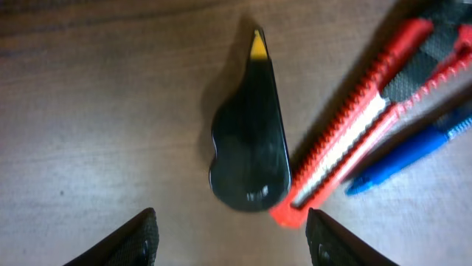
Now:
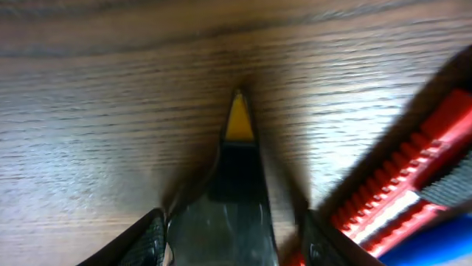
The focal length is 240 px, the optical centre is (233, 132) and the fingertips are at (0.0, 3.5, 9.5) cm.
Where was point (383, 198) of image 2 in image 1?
[359, 104]
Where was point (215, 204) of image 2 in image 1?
[244, 106]
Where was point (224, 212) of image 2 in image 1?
[249, 112]
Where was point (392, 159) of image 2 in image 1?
[366, 76]
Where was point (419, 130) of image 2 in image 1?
[382, 50]
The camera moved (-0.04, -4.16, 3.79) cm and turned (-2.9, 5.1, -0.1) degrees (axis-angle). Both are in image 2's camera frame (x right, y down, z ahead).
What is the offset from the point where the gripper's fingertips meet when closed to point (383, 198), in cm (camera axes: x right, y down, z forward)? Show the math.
In image 1: (359, 104)
Lens distortion: small
With the camera's turn undone = (359, 104) rotated by (2.9, -5.1, 0.1) degrees = (334, 93)
Disparity in y = 93 - 198 = -105 px
Pixels from centre = 93 - 132 = -39 px
Depth = (focal length * move down - pixels from centre * move ahead) / disparity = (240 * (-4.16) - (-39) * 3.79) / (-105) = (-998.4 - (-147.81)) / (-105) = -850.59 / (-105) = 8.1 cm
Right of the camera = (x - centre x) * depth / focal length = (383 - 233) * 8.1 / 240 = 5.1 cm
Down from the camera = (y - centre y) * depth / focal length = (198 - 132) * 8.1 / 240 = 2.2 cm
Offset = (right, down, depth) - fingertips = (5.1, 2.2, 8.1) - (0.0, 3.5, 9.5) = (5.1, -1.3, -1.4) cm
Would closing now pinch that exact spot? no
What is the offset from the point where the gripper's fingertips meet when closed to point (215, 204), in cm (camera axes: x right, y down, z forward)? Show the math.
In image 1: (244, 106)
Lens distortion: small
With the camera's turn undone = (244, 106) rotated by (2.9, -5.1, 0.1) degrees = (223, 94)
Disparity in y = 94 - 204 = -110 px
Pixels from centre = 94 - 132 = -38 px
Depth = (focal length * move down - pixels from centre * move ahead) / disparity = (240 * (-4.16) - (-38) * 3.79) / (-110) = (-998.4 - (-144.02)) / (-110) = -854.38 / (-110) = 7.8 cm
Right of the camera = (x - centre x) * depth / focal length = (215 - 233) * 7.8 / 240 = -0.6 cm
Down from the camera = (y - centre y) * depth / focal length = (204 - 132) * 7.8 / 240 = 2.3 cm
Offset = (right, down, depth) - fingertips = (-0.6, 2.3, 7.8) - (0.0, 3.5, 9.5) = (-0.6, -1.2, -1.7) cm
Would closing now pinch that exact spot? maybe
